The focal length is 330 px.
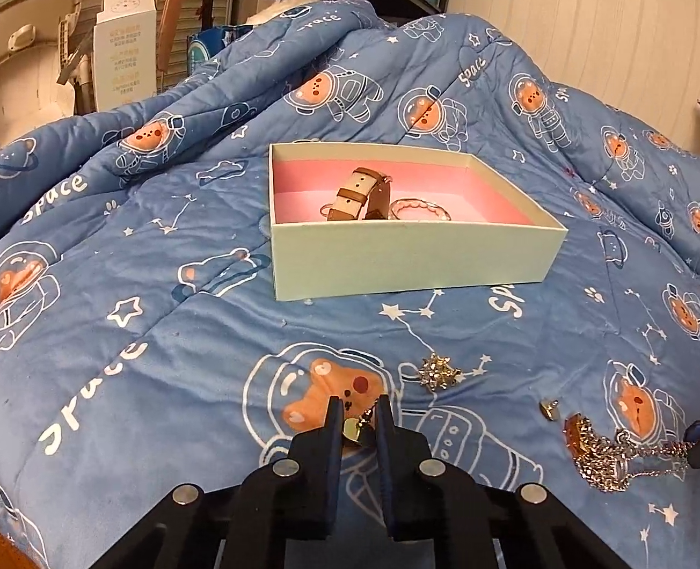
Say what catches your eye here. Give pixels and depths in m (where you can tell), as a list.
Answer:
- brown-strap watch (362, 195): 0.184 m
- pale green box (405, 259): 0.182 m
- pink bracelet (418, 203)
- white carton (124, 49)
- small gold charm (549, 408): 0.137 m
- space-print quilt (146, 388): 0.119 m

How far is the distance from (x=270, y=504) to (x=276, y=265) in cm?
12.2

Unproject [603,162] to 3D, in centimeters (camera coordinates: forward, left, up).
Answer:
(40.5, -41.9, 22.1)

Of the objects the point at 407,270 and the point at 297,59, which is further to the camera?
the point at 297,59

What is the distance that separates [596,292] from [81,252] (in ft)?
1.386

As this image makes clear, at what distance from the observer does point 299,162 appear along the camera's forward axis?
0.910 feet

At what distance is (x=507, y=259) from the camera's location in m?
0.200

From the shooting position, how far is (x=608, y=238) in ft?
1.004

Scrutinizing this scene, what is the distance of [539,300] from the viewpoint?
8.17 inches

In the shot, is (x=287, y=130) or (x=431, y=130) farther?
(x=431, y=130)

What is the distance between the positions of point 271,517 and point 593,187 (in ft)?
2.038

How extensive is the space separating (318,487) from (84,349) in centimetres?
14.0

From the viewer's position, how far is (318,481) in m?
0.072

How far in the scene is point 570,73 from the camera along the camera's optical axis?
888 mm

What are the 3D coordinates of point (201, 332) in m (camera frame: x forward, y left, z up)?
(0.150, 0.074, -0.022)

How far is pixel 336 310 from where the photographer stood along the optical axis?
0.583ft

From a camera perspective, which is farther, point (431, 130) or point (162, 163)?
point (431, 130)

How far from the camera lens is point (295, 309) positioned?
173 millimetres
